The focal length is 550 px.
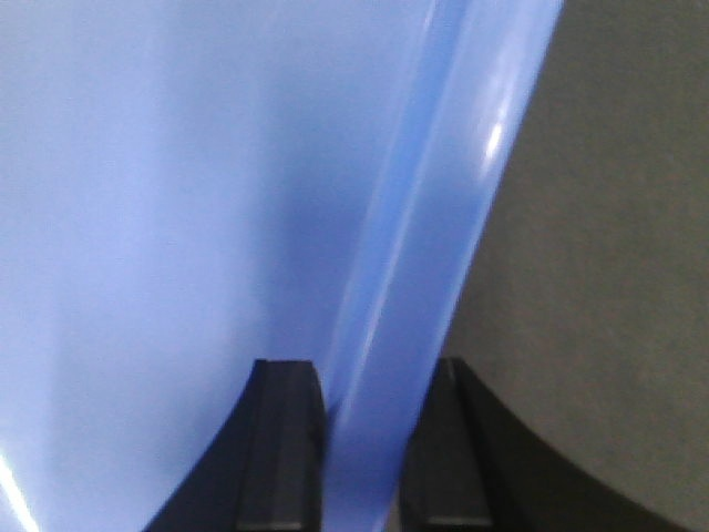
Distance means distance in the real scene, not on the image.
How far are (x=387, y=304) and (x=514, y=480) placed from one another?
0.131 ft

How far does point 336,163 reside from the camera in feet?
0.458

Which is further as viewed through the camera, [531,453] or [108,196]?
[108,196]

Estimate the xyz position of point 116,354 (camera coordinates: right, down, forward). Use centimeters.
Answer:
(-6.4, 2.9, 14.8)

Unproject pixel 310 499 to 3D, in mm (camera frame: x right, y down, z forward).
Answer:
(-6, 33, 72)

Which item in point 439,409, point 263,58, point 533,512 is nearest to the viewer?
point 533,512

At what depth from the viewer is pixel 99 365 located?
149mm

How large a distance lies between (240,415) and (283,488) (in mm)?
19

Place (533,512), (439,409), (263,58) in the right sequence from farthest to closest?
(263,58)
(439,409)
(533,512)

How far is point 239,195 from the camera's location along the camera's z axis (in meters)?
0.140

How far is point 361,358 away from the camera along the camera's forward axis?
0.096 meters

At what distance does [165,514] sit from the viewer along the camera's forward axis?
0.068 metres

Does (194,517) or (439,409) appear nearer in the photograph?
(194,517)

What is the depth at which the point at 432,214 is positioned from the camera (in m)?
0.101

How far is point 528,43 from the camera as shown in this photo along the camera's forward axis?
0.330 ft

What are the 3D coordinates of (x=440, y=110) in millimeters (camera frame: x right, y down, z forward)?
(16, -26, 102)

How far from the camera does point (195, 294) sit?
14.6 centimetres

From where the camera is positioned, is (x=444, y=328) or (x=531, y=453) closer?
(x=531, y=453)

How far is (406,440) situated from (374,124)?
7.9 cm

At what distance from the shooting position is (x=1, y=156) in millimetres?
137

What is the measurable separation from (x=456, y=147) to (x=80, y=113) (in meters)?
0.095

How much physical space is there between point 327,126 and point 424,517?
93mm
